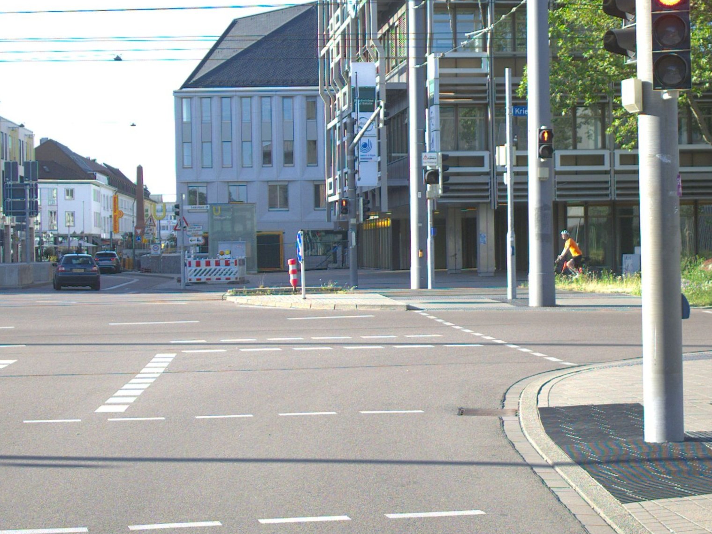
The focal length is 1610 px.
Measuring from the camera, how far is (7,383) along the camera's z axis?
16.6 m

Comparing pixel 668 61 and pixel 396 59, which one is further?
pixel 396 59

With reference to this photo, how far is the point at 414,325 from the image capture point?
25.3 metres

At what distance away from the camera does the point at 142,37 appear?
3405 cm

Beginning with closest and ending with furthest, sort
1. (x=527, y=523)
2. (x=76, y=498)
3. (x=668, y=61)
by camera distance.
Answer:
(x=527, y=523)
(x=76, y=498)
(x=668, y=61)

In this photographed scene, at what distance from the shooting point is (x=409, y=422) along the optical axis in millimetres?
13057

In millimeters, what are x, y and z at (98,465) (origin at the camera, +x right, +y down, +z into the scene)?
(-1688, 1293, 10535)

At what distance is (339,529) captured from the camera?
27.3ft

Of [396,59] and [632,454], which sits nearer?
[632,454]

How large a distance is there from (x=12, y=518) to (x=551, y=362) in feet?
37.1

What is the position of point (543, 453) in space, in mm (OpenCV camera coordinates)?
(1311, 1295, 11238)

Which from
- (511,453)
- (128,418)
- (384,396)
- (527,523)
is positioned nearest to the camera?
(527,523)

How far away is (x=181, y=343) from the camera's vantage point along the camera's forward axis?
2203 cm

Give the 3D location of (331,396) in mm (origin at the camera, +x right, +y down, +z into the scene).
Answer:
(-227, 1188, 14873)

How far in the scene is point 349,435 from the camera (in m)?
12.0

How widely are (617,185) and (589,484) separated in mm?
58358

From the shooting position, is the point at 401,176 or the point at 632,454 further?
the point at 401,176

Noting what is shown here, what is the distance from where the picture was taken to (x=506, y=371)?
17693 mm

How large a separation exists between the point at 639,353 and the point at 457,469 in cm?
1022

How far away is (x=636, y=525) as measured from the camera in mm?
8460

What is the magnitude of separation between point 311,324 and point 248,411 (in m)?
11.9

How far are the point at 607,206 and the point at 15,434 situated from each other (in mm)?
60264

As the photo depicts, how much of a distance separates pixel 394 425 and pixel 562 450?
1725mm
